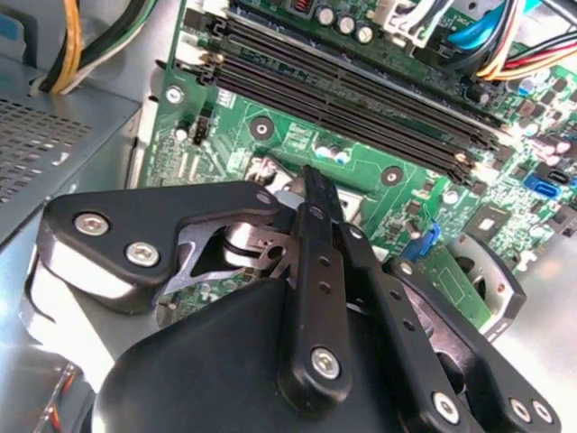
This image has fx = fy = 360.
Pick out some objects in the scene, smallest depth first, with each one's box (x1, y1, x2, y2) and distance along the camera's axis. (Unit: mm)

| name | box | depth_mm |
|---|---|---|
| colored wire bundle | [496, 32, 577, 80] | 126 |
| colored wire bundle | [50, 0, 82, 93] | 126 |
| blue cable | [447, 0, 541, 51] | 131 |
| white plastic connector | [373, 0, 453, 48] | 132 |
| colored wire bundle | [477, 0, 527, 80] | 134 |
| white plastic connector | [175, 32, 208, 65] | 140 |
| colored wire bundle | [32, 0, 157, 94] | 143 |
| green motherboard | [138, 0, 577, 318] | 168 |
| white plastic connector | [472, 162, 500, 185] | 177 |

